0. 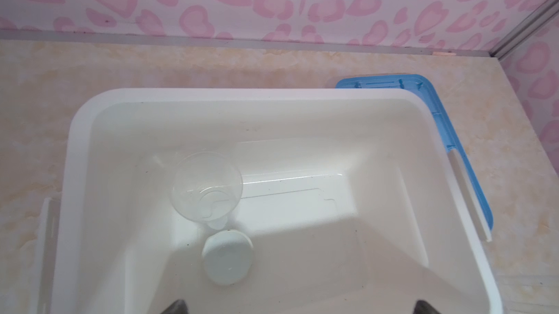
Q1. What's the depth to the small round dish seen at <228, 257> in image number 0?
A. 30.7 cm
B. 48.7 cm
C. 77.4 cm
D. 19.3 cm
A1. A. 30.7 cm

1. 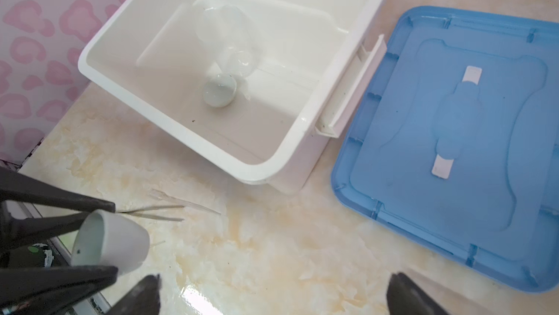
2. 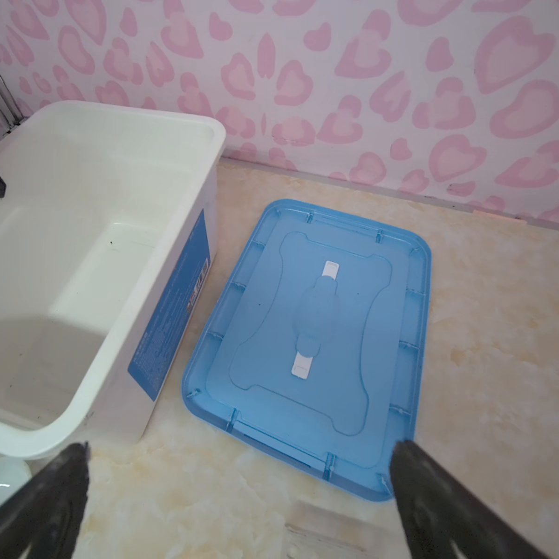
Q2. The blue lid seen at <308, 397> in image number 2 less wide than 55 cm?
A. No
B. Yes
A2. B. Yes

